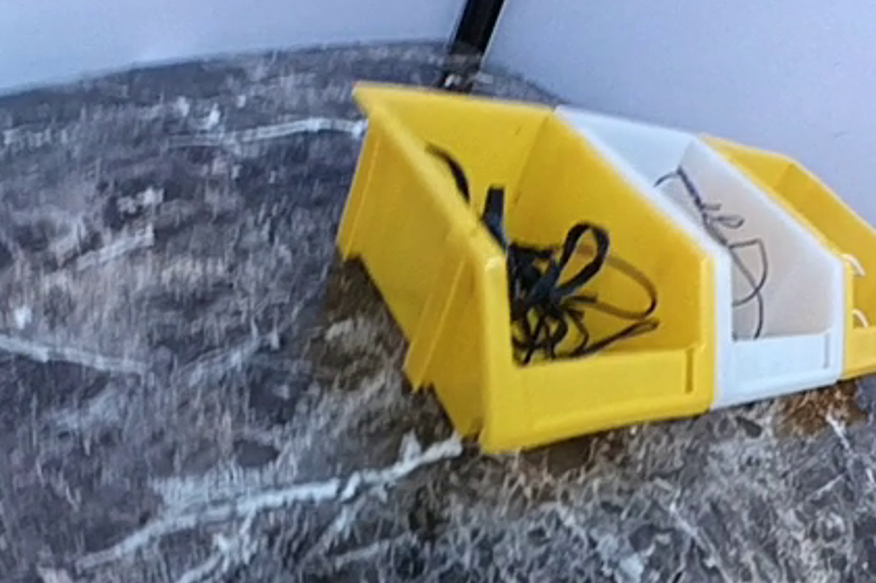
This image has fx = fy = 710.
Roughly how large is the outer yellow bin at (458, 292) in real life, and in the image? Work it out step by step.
Real span ≈ 15.6 cm
Edges: (367, 268), (710, 268)
Span in the image = 710 - 367 = 343 px
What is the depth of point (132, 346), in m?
0.26
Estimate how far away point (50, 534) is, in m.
0.19
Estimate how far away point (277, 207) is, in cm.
35.9
